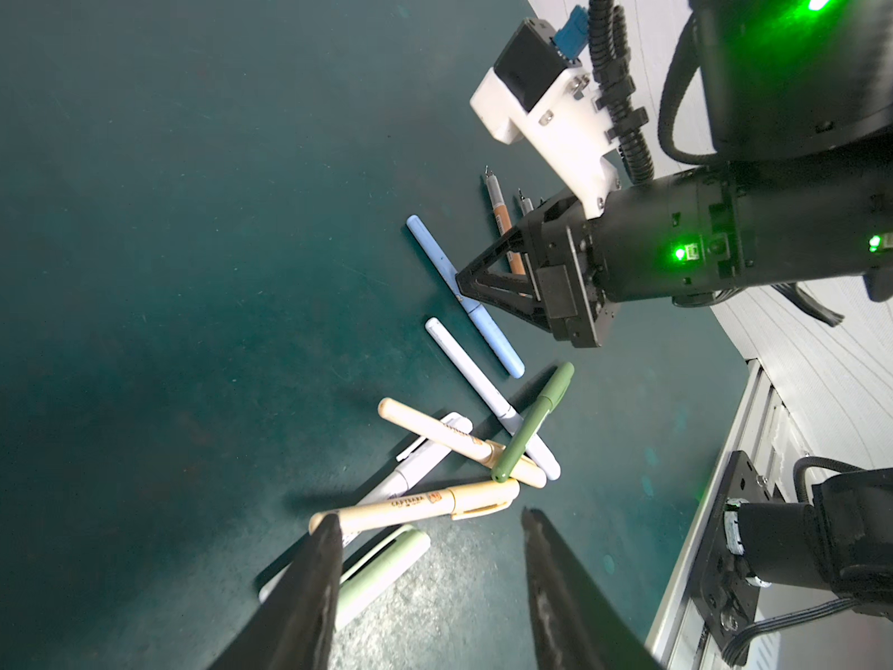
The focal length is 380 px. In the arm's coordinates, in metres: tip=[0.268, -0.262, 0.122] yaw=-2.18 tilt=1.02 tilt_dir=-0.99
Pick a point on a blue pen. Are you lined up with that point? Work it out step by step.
Blue pen: pixel (477, 312)
Spot straight below the gripper: (304, 528)
Gap right in the image ≈ 0.106 m
Gap up in the image ≈ 0.133 m
Image right, in the arm's axes = (cos(yaw), sin(yaw)) = (cos(-2.18), sin(-2.18)) = (-0.572, -0.820)
Image up, in the arm's axes = (-sin(yaw), cos(yaw)) = (0.820, -0.572)
Move = gap right * image right + gap up * image up = 0.106 * (-0.572, -0.820) + 0.133 * (0.820, -0.572) = (0.048, -0.163) m
New position = tip + move = (0.268, -0.262) + (0.048, -0.163) = (0.316, -0.425) m
Length of the move = sqrt(0.048^2 + (-0.163)^2) = 0.170 m
Lined up (within 0.02 m)? 0.170 >= 0.02, so no
